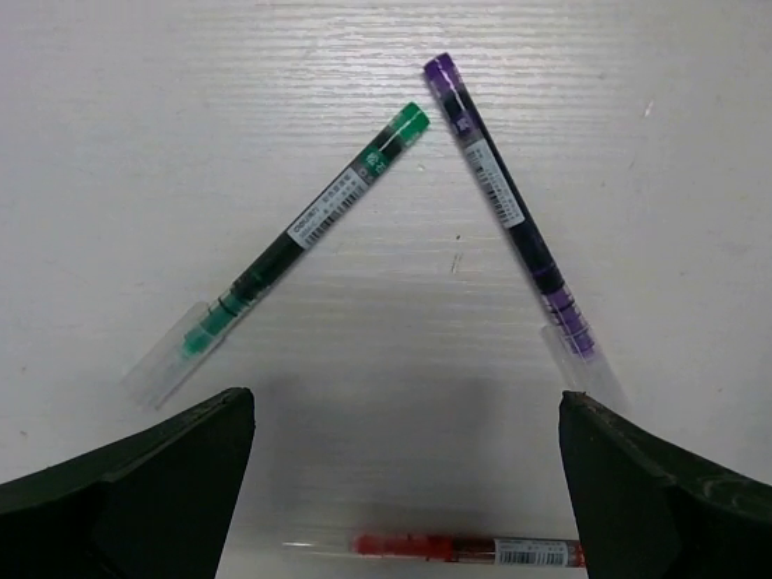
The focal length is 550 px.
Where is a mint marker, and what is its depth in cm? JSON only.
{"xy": [204, 325], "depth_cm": 18.9}
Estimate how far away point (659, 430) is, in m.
0.21
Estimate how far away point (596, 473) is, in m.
0.12
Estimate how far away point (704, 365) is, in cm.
20.8
